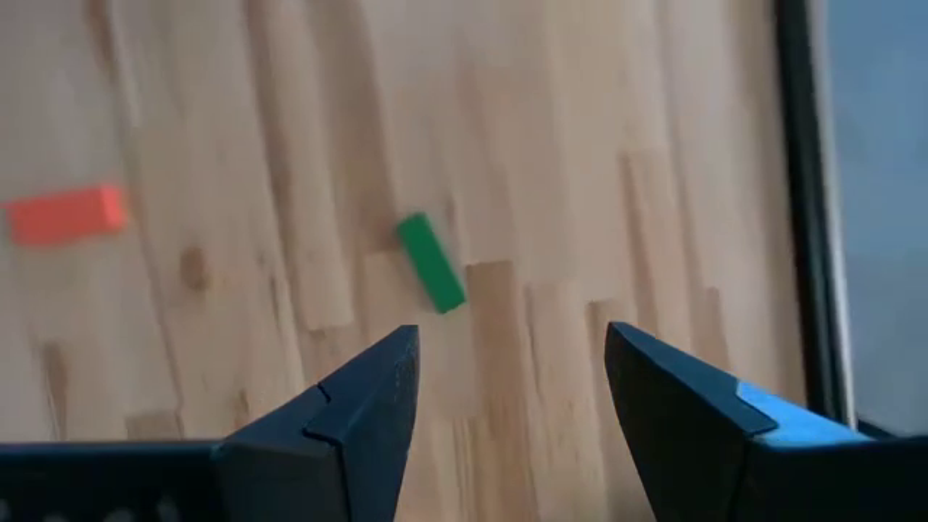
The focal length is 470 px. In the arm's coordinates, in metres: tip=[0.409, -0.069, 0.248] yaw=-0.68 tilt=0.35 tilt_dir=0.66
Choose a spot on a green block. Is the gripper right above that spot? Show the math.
Green block: pixel (440, 280)
Going straight down, the gripper lands at: (461, 281)
Gap right in the image: about -0.015 m
Gap up in the image: about 0.001 m
Image right, in the arm's axes = (cos(yaw), sin(yaw)) = (cos(-0.68), sin(-0.68)) = (0.778, -0.629)
Image up, in the arm's axes = (-sin(yaw), cos(yaw)) = (0.629, 0.778)
Move = gap right * image right + gap up * image up = -0.015 * (0.778, -0.629) + 0.001 * (0.629, 0.778) = (-0.011, 0.010) m
Target = tip + move = (0.409, -0.069) + (-0.011, 0.010) = (0.398, -0.059) m
Distance to move = sqrt((-0.011)^2 + 0.010^2) = 0.015 m
Lined up (within 0.02 m)? 0.015 < 0.02, so yes
